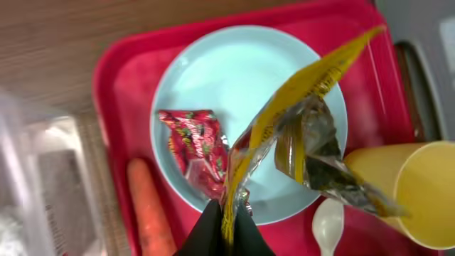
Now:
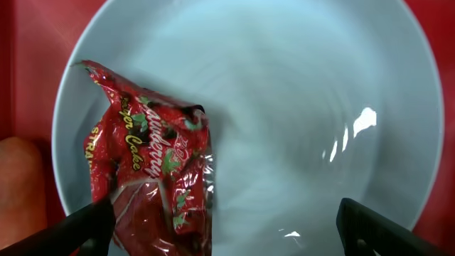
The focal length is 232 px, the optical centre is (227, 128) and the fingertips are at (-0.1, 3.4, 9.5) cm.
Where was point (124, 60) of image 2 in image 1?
[173, 102]
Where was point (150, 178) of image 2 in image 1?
[199, 158]
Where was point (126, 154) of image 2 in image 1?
[186, 148]
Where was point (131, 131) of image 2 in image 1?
[184, 136]
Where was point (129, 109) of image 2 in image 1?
[179, 127]
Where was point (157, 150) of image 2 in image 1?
[197, 143]
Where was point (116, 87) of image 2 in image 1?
[172, 118]
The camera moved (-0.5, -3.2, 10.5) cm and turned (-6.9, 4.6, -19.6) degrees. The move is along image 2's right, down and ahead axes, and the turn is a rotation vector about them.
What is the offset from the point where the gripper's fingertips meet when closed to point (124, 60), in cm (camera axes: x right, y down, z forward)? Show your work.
Match in image 1: (173, 102)
Lens distortion: small
Corrected for the turn = (173, 102) rotated by (6.9, -4.6, 19.6) degrees = (169, 52)
Disparity in x = 169 - 124 = 45 px
Pixels from centre = 169 - 227 = -58 px
Depth = (focal length * move right - pixels from centre * move ahead) / disparity = (232 * (-0.5) - (-58) * 10.5) / 45 = (-116 - (-609)) / 45 = 493 / 45 = 11.0 cm
Right of the camera = (x - centre x) * depth / focal length = (124 - 227) * 11.0 / 232 = -4.9 cm
Down from the camera = (y - centre y) * depth / focal length = (60 - 128) * 11.0 / 232 = -3.2 cm
Offset = (right, down, depth) - fingertips = (-4.9, -3.2, 11.0) - (-0.1, 3.4, 9.5) = (-4.8, -6.6, 1.5) cm
Between the fingers? no
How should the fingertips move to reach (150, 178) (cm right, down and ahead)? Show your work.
Match in image 1: (199, 158)
Lens distortion: small
Corrected for the turn = (199, 158) rotated by (6.9, -4.6, 19.6) degrees = (177, 116)
Disparity in y = 116 - 178 = -62 px
Pixels from centre = 116 - 128 = -12 px
Depth = (focal length * move down - pixels from centre * move ahead) / disparity = (232 * (-3.2) - (-12) * 10.5) / (-62) = (-742.4 - (-126)) / (-62) = -616.4 / (-62) = 9.9 cm
Right of the camera = (x - centre x) * depth / focal length = (150 - 227) * 9.9 / 232 = -3.3 cm
Down from the camera = (y - centre y) * depth / focal length = (178 - 128) * 9.9 / 232 = 2.1 cm
Offset = (right, down, depth) - fingertips = (-3.3, 2.1, 9.9) - (-0.1, 3.4, 9.5) = (-3.2, -1.3, 0.4) cm
Between the fingers? maybe
